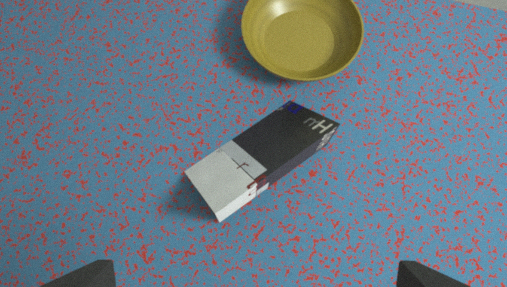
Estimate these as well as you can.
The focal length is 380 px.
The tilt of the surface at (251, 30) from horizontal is 45°.
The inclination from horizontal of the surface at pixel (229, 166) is 44°.
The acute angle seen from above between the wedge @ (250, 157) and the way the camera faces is 50°.
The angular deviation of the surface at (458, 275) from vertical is 90°.
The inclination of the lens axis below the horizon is 71°.
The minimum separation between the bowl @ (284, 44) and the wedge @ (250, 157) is 0.6 inches.
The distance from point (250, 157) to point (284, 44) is 3.9 inches.
